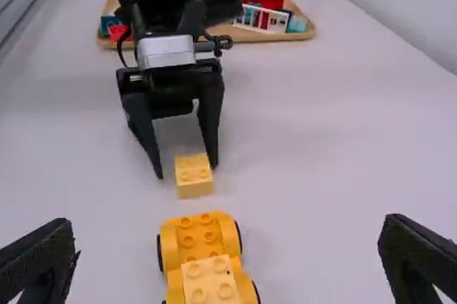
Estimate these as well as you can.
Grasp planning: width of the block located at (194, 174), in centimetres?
3.3
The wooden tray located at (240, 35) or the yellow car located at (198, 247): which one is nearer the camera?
yellow car
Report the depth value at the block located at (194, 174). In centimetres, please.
28.9
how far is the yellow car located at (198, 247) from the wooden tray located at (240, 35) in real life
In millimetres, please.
396
